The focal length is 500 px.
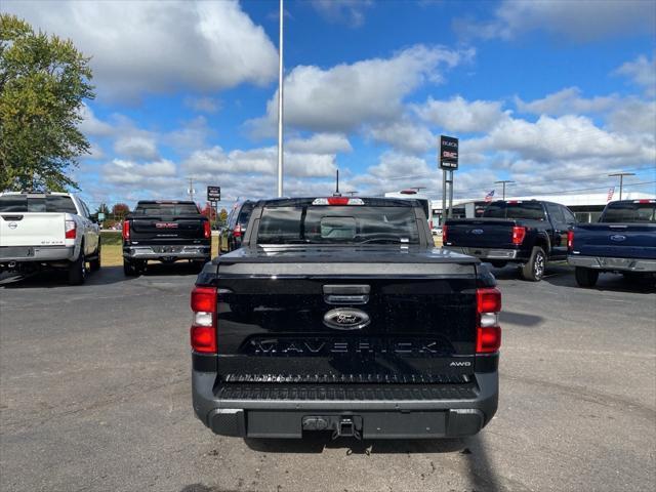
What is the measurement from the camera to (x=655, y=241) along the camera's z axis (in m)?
9.67

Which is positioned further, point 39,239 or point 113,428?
point 39,239

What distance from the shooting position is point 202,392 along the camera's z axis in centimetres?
278

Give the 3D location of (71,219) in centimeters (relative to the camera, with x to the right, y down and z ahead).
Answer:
(-527, -54, 1033)

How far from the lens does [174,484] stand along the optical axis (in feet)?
9.87

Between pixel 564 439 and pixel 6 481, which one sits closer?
pixel 6 481

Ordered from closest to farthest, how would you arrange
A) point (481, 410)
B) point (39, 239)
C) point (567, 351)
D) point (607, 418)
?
point (481, 410) < point (607, 418) < point (567, 351) < point (39, 239)

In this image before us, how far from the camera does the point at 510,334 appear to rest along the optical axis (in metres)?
6.71

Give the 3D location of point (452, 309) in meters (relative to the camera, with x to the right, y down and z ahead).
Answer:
(0.69, 0.35, 2.78)

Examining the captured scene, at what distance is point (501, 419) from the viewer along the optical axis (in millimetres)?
3955

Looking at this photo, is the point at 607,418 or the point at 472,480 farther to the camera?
the point at 607,418

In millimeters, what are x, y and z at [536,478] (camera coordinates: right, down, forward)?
(1279, 1423, 3084)

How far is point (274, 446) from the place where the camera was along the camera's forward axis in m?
3.45

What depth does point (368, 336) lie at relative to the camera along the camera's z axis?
2.78 meters

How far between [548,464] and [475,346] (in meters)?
1.14

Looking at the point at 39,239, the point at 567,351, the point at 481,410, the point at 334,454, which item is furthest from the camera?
the point at 39,239

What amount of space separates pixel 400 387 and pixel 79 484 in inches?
78.9

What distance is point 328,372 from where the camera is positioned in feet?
9.20

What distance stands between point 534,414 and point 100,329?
5.62 m

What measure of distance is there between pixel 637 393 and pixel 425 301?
3.09 meters

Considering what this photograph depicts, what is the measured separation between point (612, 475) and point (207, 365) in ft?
8.46

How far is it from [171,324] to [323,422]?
505cm

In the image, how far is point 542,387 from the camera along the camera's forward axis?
471 cm
